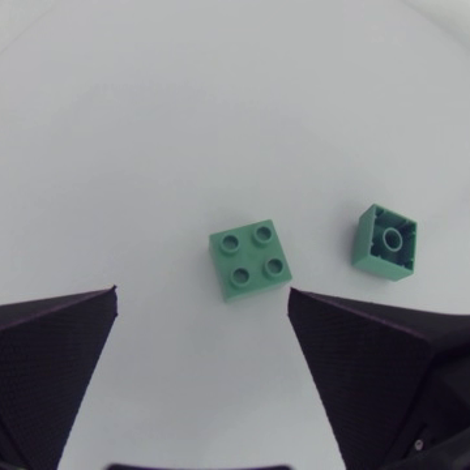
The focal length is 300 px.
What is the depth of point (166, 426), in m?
0.119
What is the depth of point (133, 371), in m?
0.130
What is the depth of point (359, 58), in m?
0.228
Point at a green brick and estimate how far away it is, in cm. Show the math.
Position in the image: (246, 247)
Edges: (216, 268), (281, 250)
Apparent size = sqrt((281 - 216)^2 + (268 - 250)^2) = 67 px
Real size ≈ 3.2 cm
Distance = focal length * real size / apparent size = 300 * 3.2 / 67 = 14.3 cm
